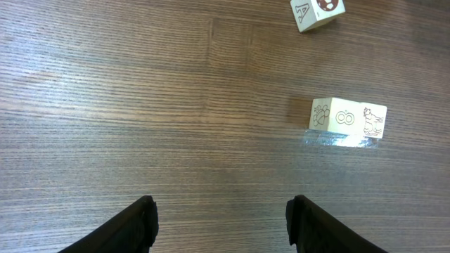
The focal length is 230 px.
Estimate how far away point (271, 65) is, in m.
0.214
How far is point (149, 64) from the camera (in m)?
0.192
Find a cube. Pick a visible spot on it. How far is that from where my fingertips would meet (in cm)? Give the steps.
Where the fingertips would meet: at (223, 207), depth ~ 9.5 cm
Cube: at (346, 117), depth ~ 20.0 cm
Ahead = object depth - fingertip depth = 20.0 - 9.5 = 10.5 cm
Right of the fingertips ~ 10.7 cm
Down from the fingertips ~ -4.3 cm
Distance = sqrt(ahead**2 + right**2 + down**2) = sqrt(10.5**2 + 10.7**2 + (-4.3)**2) = 15.6 cm
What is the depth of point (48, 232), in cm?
18.3
